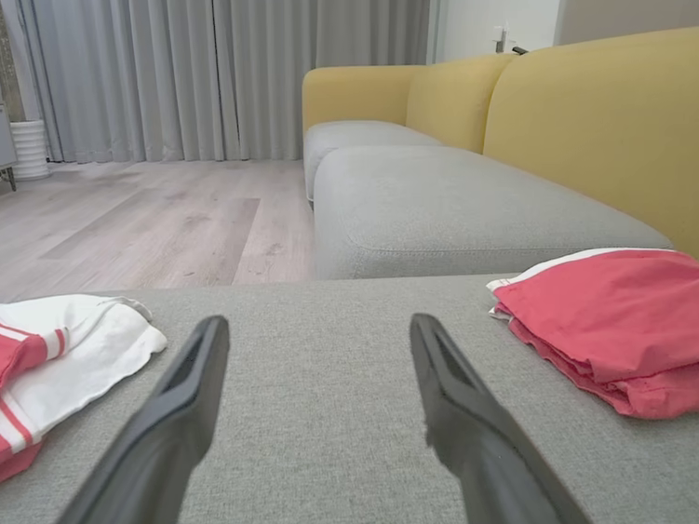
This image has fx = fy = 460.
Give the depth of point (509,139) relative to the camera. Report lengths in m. 1.501
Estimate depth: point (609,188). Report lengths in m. 1.002
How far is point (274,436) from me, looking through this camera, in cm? 24.4
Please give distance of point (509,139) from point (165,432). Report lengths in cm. 158.4
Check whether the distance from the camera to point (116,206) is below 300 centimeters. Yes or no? Yes
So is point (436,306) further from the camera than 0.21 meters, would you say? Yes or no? Yes
